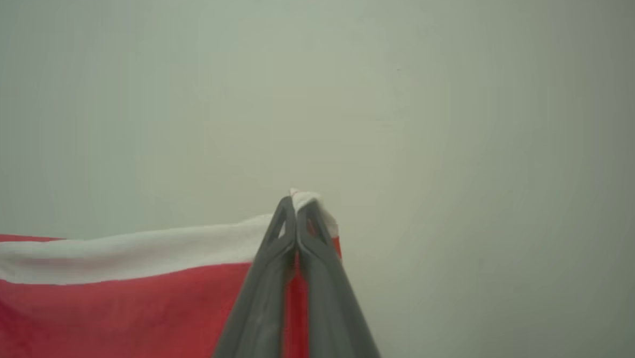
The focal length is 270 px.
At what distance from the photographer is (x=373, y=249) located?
17.42 inches

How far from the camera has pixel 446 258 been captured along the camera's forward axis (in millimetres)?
423

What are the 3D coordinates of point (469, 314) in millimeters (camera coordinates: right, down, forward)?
(248, 221, 418)

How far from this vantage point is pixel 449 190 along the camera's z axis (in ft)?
1.383

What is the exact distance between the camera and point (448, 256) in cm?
42.3

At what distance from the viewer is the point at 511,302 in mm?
407

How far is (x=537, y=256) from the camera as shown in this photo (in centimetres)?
40.1

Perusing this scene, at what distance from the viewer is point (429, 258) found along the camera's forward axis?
0.427 metres

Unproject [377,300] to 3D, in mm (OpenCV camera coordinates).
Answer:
(104, 209, 441)

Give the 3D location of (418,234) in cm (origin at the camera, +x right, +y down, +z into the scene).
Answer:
(16.5, 9.0, 43.0)

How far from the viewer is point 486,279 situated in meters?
0.413

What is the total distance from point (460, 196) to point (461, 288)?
0.493ft

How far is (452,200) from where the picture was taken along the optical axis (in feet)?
1.380
